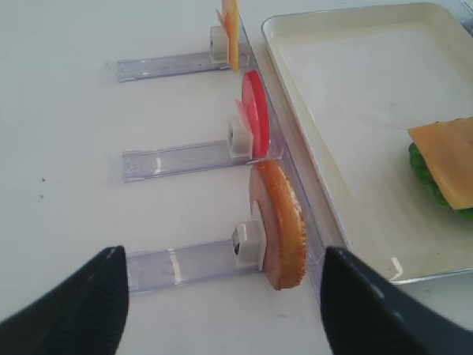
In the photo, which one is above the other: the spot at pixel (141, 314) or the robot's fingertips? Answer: The robot's fingertips
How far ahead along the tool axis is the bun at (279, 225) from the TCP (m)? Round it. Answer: Around 0.12 m
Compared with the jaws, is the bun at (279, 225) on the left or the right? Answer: Right
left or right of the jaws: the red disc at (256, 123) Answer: Right
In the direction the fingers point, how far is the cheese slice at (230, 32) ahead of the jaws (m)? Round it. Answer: Around 0.37 m
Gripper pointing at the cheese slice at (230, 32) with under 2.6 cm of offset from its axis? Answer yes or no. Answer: No
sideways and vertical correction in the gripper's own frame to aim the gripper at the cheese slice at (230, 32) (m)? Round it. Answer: Right 0.01 m and up 0.06 m
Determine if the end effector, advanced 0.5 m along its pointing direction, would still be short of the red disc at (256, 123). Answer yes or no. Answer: No
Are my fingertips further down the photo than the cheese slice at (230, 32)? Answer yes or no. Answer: Yes
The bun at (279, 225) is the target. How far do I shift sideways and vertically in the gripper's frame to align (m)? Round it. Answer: Right 0.04 m and down 0.06 m
